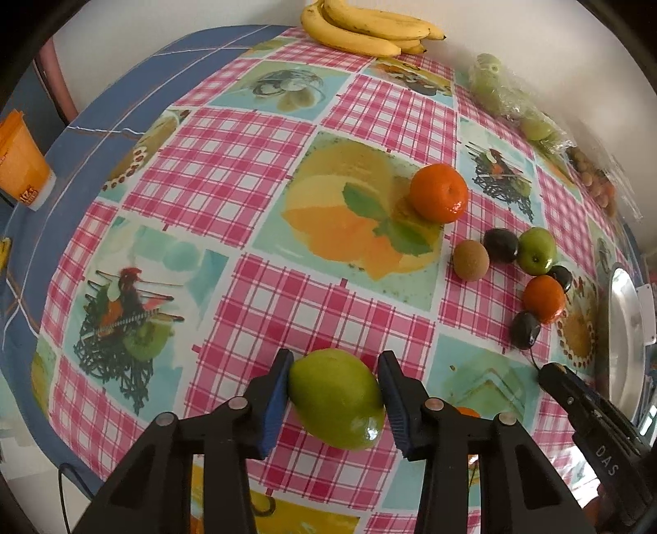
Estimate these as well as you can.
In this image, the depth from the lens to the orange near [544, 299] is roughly 133mm.
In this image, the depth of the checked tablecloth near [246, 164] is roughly 161mm.
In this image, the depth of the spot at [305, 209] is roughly 156mm.
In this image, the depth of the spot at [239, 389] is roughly 121mm.
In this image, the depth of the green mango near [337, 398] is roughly 92mm.
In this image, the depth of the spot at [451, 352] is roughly 142mm.
